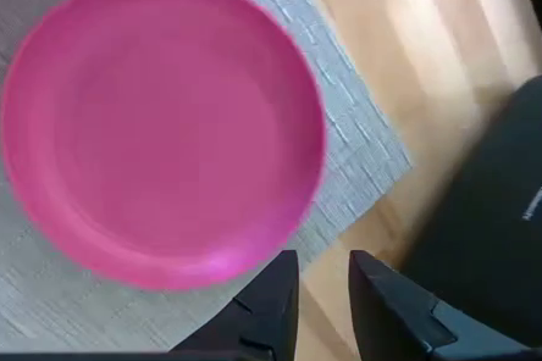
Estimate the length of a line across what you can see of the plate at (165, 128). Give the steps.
Actual span ≈ 19.7 cm
Edges: (0, 138), (325, 138)
Span in pixels = 325 - 0 = 325 px
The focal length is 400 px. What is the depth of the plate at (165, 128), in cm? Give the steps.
Distance from the camera = focal length · actual span / span in pixels = 400 · 19.7 / 325 = 24.2 cm
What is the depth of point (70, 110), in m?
0.24
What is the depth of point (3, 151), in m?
0.22
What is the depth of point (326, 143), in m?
0.28
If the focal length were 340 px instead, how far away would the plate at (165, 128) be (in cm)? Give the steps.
Distance from the camera = focal length · actual span / span in pixels = 340 · 19.7 / 325 = 20.6 cm
